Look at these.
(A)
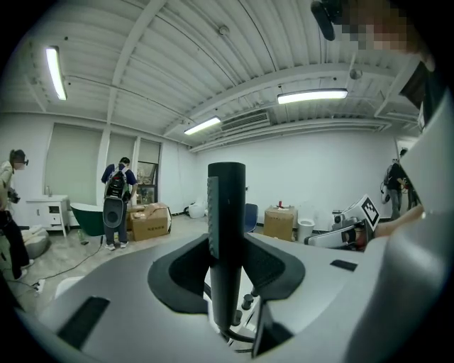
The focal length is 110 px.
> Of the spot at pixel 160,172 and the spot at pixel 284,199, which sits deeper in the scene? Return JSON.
{"answer": "spot at pixel 160,172"}
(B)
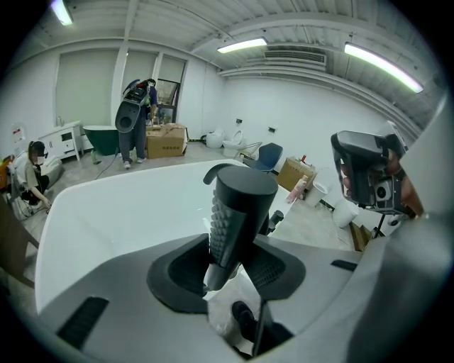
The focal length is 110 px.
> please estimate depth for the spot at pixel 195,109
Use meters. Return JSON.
{"answer_m": 2.97}
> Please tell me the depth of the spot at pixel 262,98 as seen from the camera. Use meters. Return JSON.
{"answer_m": 2.39}
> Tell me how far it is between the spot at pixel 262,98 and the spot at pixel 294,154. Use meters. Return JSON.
{"answer_m": 1.76}
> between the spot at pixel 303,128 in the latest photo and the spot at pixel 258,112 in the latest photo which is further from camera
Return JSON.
{"answer": "spot at pixel 258,112 in the latest photo"}
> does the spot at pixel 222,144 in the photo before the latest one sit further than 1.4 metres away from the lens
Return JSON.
{"answer": true}
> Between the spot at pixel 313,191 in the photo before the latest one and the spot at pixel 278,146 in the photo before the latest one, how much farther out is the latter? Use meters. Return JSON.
{"answer_m": 0.50}
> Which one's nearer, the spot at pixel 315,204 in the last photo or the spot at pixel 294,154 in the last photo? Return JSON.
{"answer": "spot at pixel 315,204 in the last photo"}
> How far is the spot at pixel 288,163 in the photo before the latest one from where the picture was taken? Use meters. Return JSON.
{"answer_m": 2.46}
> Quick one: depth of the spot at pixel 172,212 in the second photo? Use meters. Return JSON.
{"answer_m": 0.80}
